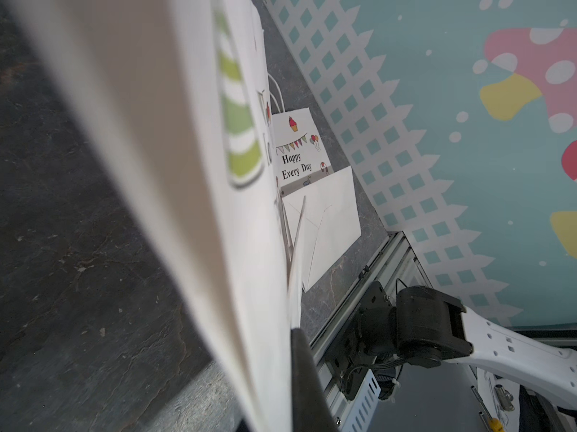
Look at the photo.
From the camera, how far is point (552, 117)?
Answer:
41.7cm.
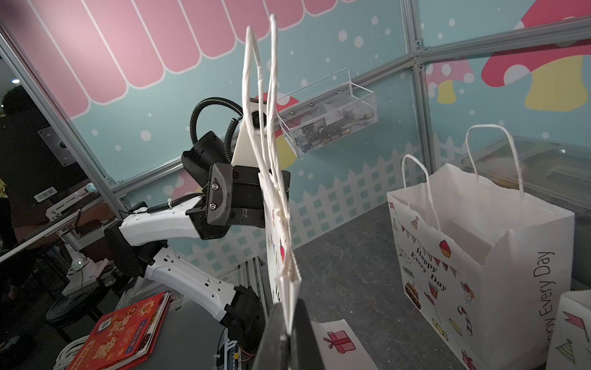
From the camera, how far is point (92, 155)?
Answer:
66.4cm.
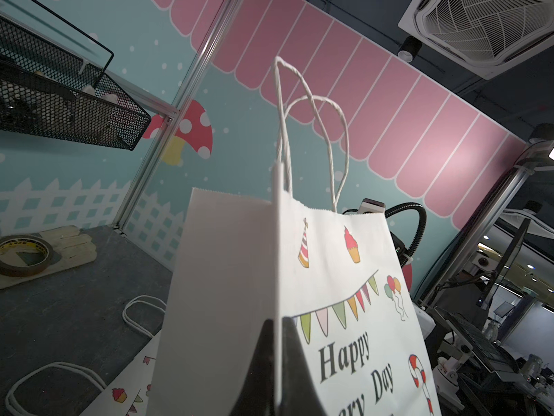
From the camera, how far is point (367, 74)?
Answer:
72.0cm.
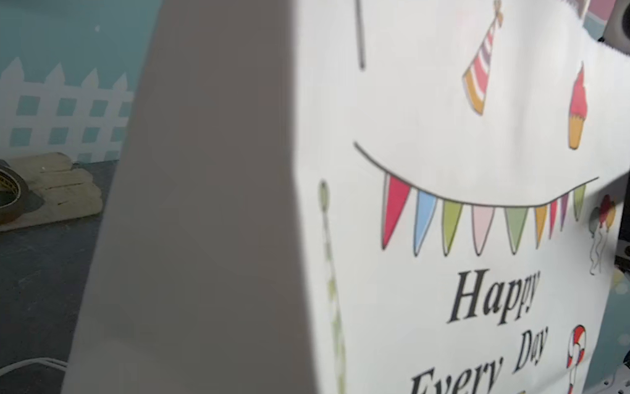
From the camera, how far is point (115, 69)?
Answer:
77.4cm.
